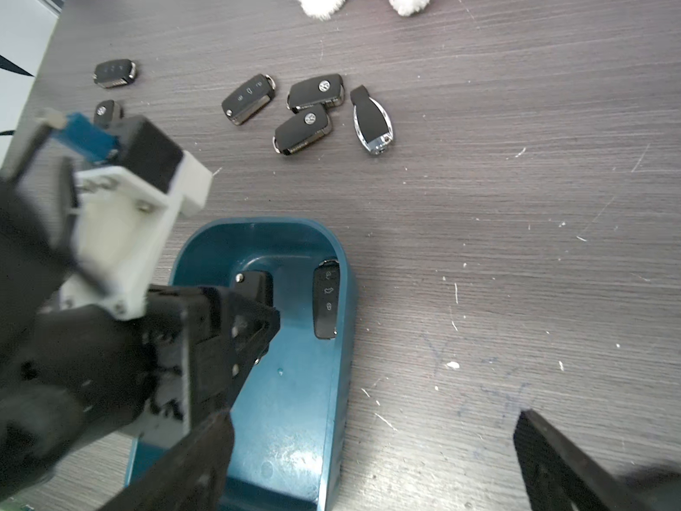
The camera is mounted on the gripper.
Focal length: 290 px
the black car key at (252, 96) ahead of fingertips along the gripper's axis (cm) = 33.1
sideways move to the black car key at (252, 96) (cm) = left 16.1
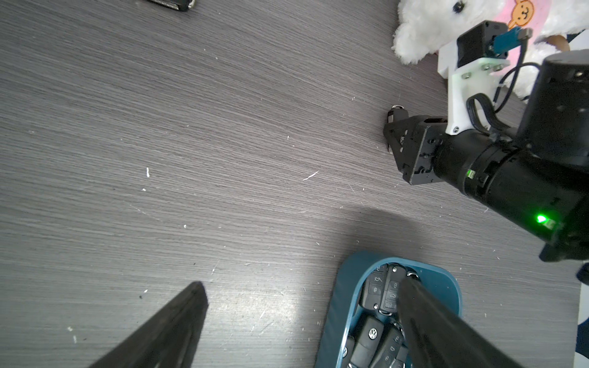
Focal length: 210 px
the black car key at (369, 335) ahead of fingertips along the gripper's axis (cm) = 9.2
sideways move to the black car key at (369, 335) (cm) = right 9.3
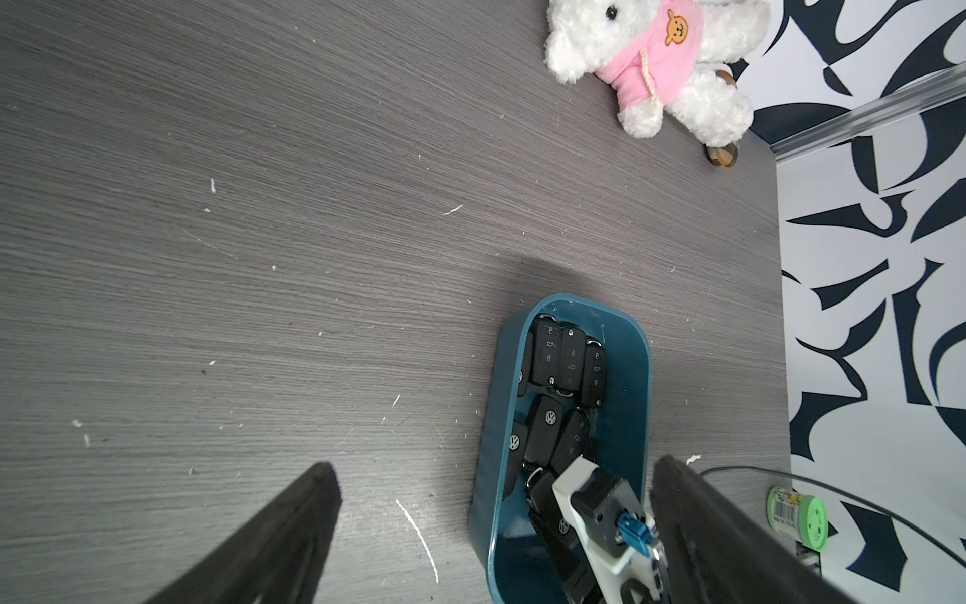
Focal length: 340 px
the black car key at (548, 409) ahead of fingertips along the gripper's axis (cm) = 18.7
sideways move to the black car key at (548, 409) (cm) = right 5.9
